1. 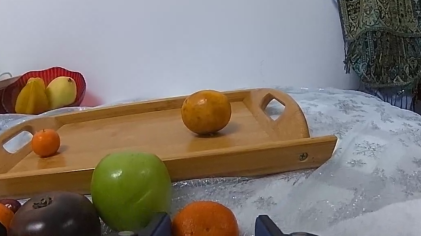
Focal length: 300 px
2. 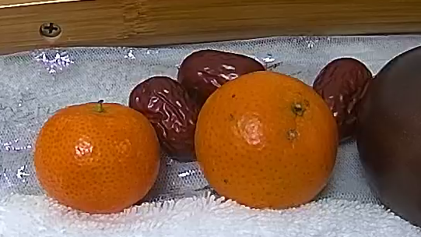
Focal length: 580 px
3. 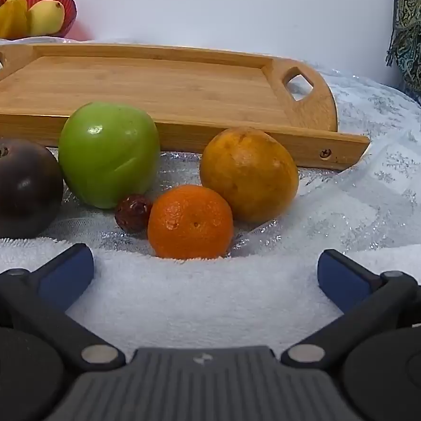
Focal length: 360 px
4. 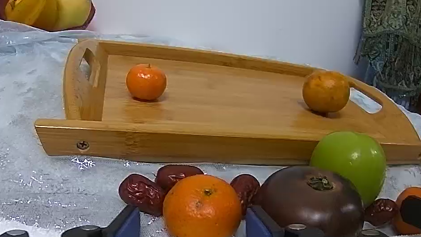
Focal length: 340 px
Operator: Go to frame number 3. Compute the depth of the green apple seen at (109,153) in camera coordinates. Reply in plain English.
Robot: The camera is 17.0 centimetres from the green apple seen at (109,153).
